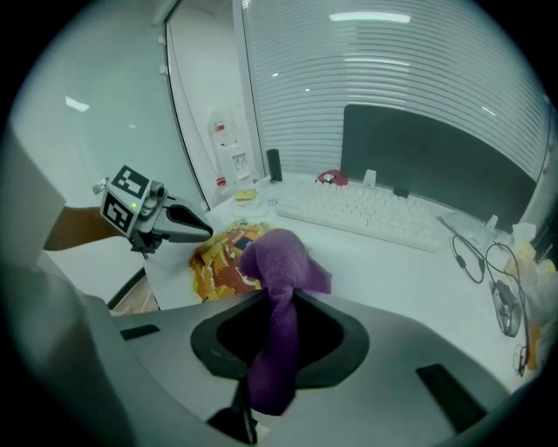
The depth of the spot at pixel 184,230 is 196 millimeters.
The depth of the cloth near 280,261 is 112 millimeters.
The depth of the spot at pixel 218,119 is 1307 millimeters.
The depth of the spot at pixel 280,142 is 524 millimeters.
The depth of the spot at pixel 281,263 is 111 millimeters.
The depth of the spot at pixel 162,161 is 870 millimeters.
